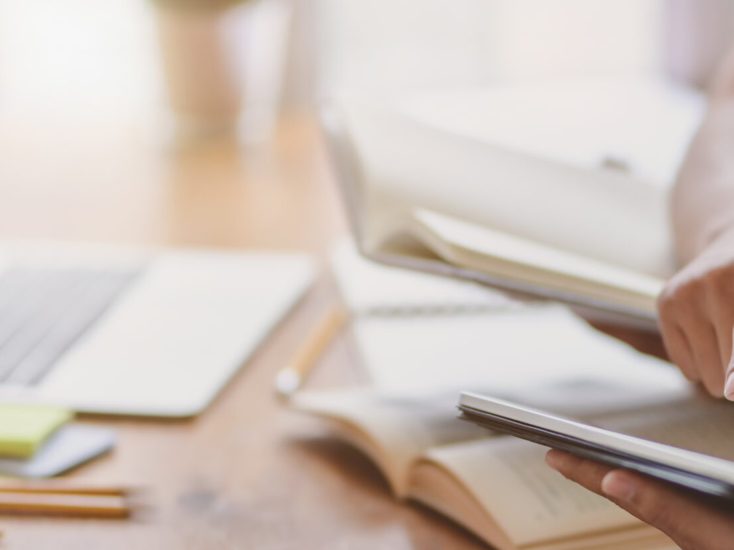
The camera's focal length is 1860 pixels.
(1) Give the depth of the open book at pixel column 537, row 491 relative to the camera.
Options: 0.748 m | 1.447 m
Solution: 0.748 m
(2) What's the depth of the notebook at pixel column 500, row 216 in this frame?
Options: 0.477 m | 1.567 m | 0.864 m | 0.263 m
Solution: 0.864 m
